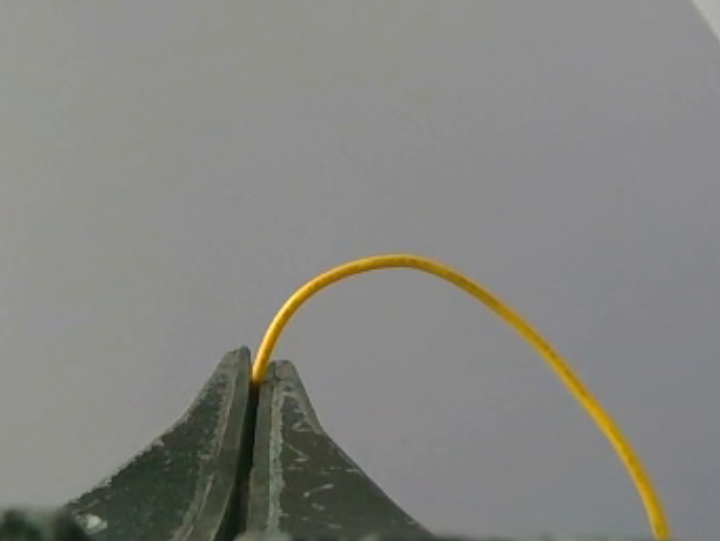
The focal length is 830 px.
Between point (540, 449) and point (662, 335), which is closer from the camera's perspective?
point (540, 449)

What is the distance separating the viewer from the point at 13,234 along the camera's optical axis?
0.69 meters

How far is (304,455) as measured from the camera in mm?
97

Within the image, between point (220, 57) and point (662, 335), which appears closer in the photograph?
point (220, 57)

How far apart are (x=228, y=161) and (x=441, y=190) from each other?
21.6cm

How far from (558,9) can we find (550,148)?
0.531 feet

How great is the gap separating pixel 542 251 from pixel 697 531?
327 mm

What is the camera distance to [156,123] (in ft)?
2.47

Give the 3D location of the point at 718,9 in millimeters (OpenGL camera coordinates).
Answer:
(413, 302, -982)

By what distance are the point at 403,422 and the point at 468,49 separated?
0.39 meters

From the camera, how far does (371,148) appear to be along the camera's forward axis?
81.9cm

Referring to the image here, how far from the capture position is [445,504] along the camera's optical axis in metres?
0.78

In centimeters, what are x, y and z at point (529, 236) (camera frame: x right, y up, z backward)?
(17.2, 3.4, -85.8)

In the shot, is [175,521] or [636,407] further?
[636,407]

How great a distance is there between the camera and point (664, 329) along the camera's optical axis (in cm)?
89.0

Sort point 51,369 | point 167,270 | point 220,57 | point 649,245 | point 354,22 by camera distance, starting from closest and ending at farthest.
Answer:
point 51,369, point 167,270, point 220,57, point 354,22, point 649,245

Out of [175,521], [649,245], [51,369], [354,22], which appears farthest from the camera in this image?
[649,245]

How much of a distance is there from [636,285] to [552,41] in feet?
0.91

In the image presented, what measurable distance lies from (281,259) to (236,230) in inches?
1.95

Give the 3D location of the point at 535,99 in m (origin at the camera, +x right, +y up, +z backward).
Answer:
(0.184, 0.180, -0.890)

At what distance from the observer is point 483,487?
79.5cm

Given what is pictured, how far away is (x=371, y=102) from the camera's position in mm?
827

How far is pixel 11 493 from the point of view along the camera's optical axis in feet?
2.16
